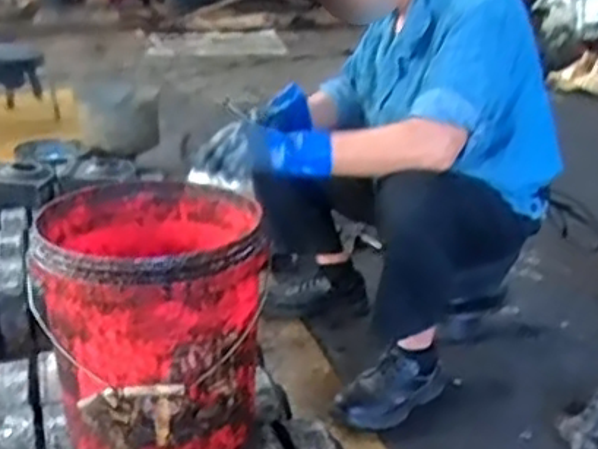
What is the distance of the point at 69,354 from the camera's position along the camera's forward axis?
1.055 metres

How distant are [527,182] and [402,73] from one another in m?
0.306

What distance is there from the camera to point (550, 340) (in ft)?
5.876

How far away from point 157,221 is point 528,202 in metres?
0.723

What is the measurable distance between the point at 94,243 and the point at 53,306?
196 millimetres

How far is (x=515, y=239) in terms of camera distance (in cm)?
162.5

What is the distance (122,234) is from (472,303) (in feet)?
2.680

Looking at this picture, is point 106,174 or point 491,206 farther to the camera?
point 106,174

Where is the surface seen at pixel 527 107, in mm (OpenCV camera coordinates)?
(420, -215, 1546)

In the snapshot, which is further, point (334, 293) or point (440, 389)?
point (334, 293)

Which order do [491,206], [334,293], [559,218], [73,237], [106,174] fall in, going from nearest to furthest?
[73,237] < [491,206] < [559,218] < [334,293] < [106,174]

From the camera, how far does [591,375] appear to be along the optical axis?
1703 mm

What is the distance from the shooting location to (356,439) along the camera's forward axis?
1.460 metres

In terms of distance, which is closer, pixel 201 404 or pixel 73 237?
pixel 201 404

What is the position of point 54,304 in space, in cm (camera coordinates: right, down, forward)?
(-30.5, 10.1, 104.6)

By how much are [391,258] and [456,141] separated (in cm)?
23.0

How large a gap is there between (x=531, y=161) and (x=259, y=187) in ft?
1.873

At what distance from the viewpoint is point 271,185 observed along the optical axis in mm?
1786

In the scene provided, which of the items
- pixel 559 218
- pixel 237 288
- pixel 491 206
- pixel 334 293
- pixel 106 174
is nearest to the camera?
pixel 237 288

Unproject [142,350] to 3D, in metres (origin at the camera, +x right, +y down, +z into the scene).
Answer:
(-0.192, 0.154, 1.023)

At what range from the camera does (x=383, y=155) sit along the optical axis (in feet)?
4.555

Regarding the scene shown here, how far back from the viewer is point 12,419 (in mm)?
1245

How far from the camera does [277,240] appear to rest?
74.52 inches
